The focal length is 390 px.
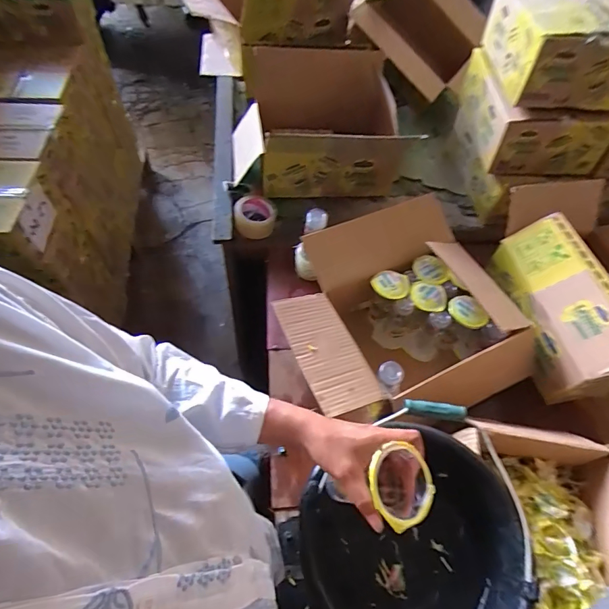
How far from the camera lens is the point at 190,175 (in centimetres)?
205.5

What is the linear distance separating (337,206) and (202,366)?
70.3 cm

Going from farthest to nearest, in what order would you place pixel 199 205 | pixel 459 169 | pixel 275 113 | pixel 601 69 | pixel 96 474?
pixel 199 205 > pixel 275 113 > pixel 459 169 > pixel 601 69 > pixel 96 474

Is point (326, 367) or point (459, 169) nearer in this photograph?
point (326, 367)

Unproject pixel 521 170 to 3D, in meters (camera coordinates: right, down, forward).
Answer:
(0.495, -0.305, 0.898)

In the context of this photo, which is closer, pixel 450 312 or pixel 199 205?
pixel 450 312

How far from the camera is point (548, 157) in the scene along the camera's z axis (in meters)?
0.872

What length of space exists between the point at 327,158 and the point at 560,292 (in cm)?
56.4

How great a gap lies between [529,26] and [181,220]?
60.29 inches

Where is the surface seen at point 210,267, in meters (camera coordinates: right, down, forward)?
(-0.412, -0.162, 1.734)

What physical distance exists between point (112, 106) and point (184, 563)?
1.609 meters

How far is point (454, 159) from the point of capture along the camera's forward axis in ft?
3.686

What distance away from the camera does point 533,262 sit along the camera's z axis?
82.6cm

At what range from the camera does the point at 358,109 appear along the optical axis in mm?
1226

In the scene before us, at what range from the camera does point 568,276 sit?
2.513 ft

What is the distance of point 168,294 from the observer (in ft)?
5.504

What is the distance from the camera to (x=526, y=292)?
0.821 metres

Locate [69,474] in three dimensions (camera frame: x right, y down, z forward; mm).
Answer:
(-128, 93, 215)

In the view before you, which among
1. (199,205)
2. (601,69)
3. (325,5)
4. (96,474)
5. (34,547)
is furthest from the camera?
(199,205)

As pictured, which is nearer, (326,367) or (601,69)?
(326,367)

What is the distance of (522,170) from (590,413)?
539 mm

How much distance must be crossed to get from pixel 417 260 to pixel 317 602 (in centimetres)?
63.2

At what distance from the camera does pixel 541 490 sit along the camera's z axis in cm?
64.0
